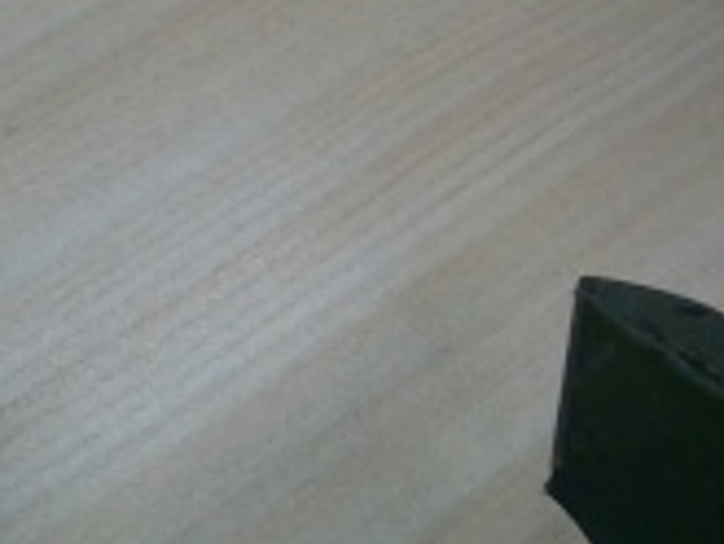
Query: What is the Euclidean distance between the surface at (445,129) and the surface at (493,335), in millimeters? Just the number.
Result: 32
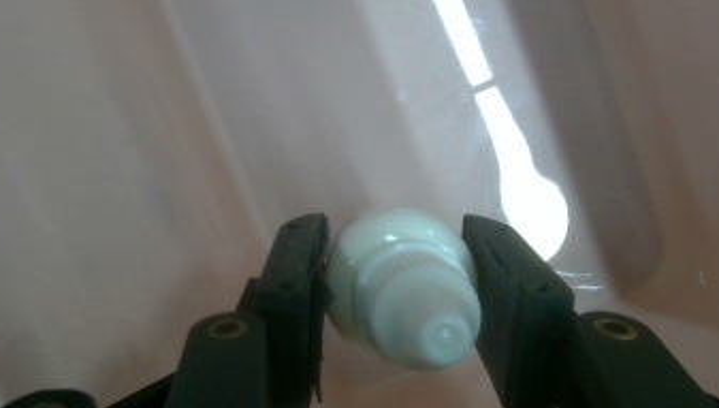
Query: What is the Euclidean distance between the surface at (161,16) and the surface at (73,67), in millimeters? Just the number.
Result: 40
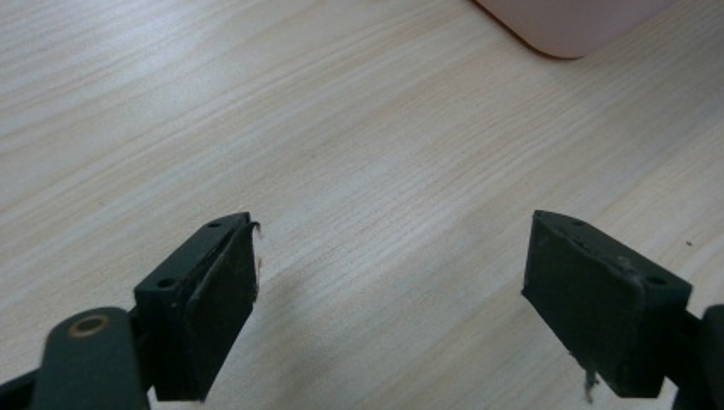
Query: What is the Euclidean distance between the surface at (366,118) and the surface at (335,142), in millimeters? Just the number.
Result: 16
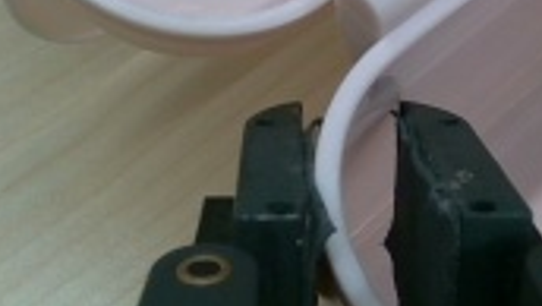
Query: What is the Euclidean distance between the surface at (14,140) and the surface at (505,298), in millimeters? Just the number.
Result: 173
